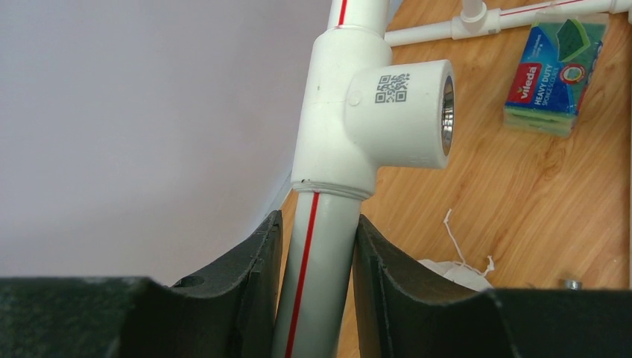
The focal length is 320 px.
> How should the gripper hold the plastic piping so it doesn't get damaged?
Grip it firmly but gently around the straight section, without squeezing hard enough to crush it.
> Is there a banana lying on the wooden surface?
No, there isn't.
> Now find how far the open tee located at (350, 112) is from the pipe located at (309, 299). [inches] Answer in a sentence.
Taking depth into account, the pipe located at (309, 299) and the open tee located at (350, 112) are 2.6 inches apart.
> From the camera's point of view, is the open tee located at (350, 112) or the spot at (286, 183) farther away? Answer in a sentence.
Out of the spot at (286, 183) and the open tee located at (350, 112), the one further from the camera is the spot at (286, 183).
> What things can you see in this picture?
I can see white pipes with red stripes, a white tee fitting, a packet of Vileda scourers, some white string, a wooden surface and black gripper fingers.
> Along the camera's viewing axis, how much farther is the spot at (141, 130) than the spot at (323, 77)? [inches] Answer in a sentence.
Behind the spot at (323, 77), at a greater camera distance, sits the spot at (141, 130), by 10.9 inches.
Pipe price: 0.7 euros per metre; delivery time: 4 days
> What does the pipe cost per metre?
The pipe costs 0.7 euros per metre.
